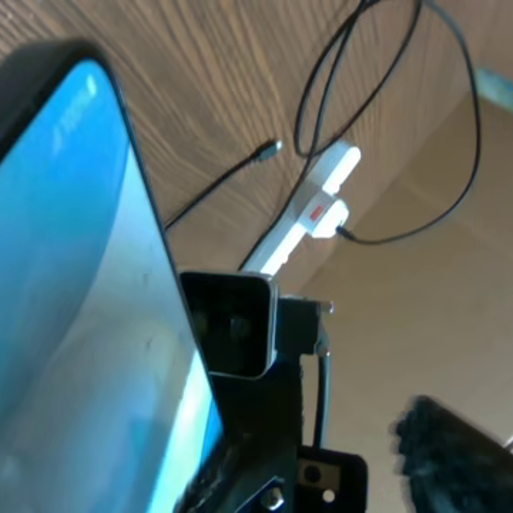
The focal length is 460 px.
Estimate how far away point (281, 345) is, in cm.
18.9
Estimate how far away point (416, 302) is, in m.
0.844
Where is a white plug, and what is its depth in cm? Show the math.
Pixel: (317, 213)
Edges: (291, 202), (334, 233)
Apparent span = sqrt((334 - 291)^2 + (233 - 202)^2) = 53 px
Real span ≈ 6.1 cm
Depth = focal length * real span / apparent span = 460 * 6.1 / 53 = 52.9 cm
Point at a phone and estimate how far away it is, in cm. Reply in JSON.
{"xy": [50, 412], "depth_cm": 5.9}
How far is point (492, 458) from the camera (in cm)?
6.8
